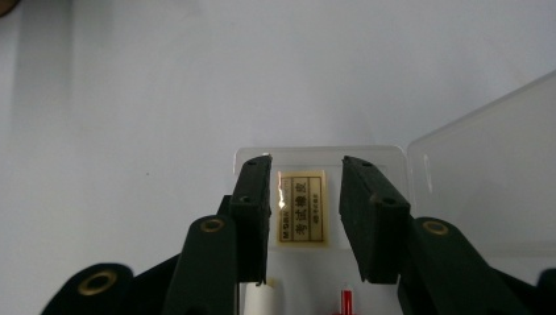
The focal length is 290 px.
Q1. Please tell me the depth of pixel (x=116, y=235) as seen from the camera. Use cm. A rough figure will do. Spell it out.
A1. Fourteen centimetres.

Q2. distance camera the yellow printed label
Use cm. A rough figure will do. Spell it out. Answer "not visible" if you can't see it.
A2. Twelve centimetres.

